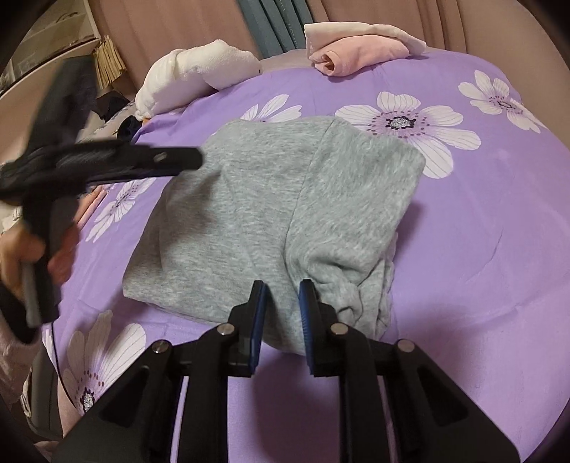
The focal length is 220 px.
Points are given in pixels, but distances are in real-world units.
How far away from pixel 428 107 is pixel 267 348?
406 mm

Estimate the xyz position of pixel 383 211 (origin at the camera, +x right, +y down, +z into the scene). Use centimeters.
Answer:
(5.6, -1.3, 11.6)

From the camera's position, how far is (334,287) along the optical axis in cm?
10.8

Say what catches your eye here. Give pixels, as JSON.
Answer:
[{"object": "purple flowered bedspread", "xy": [481, 249]}]

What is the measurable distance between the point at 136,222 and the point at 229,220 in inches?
10.36

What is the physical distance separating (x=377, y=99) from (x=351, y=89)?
2.73 inches

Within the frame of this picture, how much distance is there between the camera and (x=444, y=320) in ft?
0.33

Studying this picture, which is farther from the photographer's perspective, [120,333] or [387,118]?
[387,118]

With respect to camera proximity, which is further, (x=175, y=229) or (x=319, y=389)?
(x=175, y=229)

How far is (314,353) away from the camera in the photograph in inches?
2.66

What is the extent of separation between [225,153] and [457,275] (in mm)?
211

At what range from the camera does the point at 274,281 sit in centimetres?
12.5

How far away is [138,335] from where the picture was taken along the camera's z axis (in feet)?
0.52

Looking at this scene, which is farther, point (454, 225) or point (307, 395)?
point (454, 225)

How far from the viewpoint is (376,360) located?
6.4 cm

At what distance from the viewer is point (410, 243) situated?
0.14 m

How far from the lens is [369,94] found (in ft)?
1.08

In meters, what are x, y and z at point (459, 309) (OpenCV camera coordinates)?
(0.109, 0.047, 0.098)
